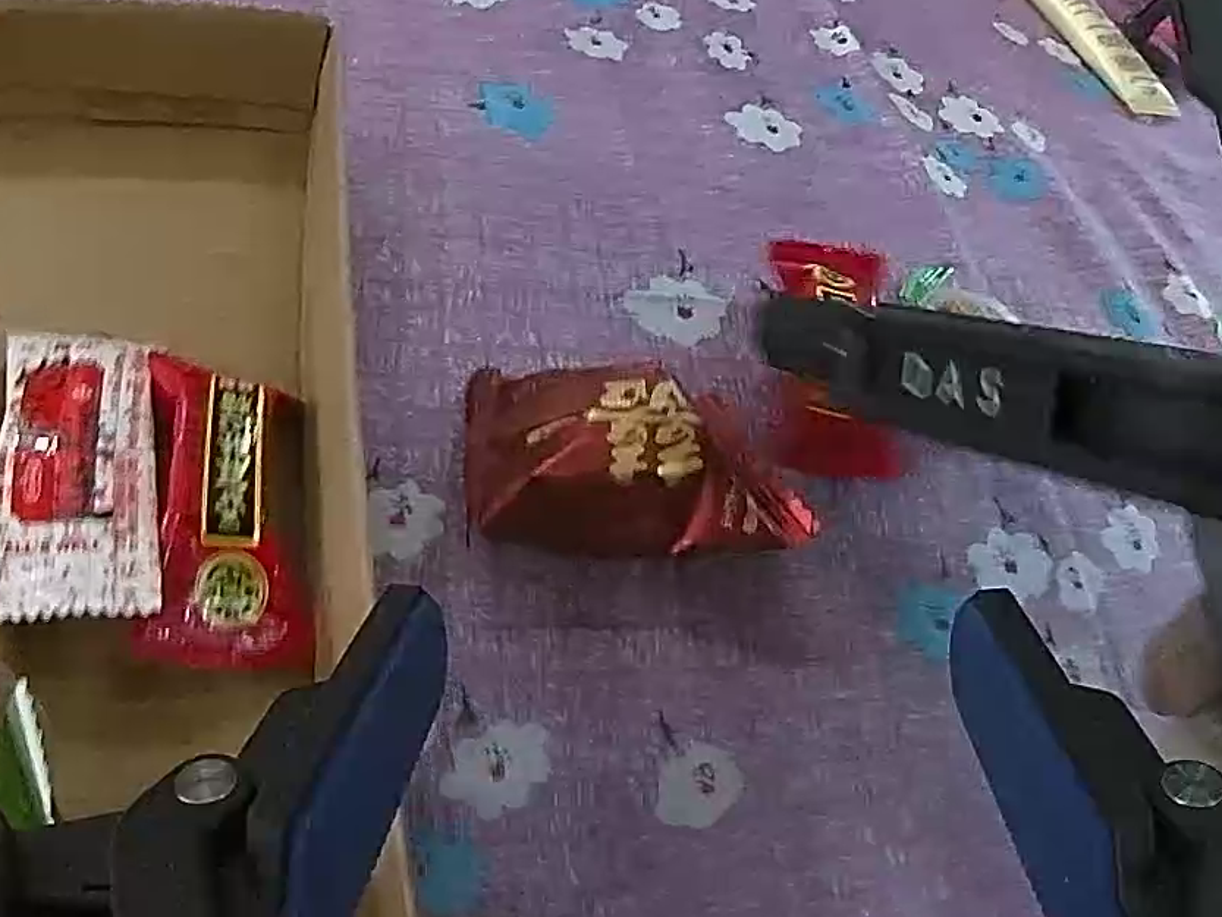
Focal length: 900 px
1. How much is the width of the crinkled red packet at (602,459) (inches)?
1.5 in
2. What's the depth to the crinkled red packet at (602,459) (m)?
0.169 m
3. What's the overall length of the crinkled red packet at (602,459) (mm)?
59 mm
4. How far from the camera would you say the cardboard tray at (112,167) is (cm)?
19.4 cm
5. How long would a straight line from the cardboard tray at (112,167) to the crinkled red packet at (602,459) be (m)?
0.152 m
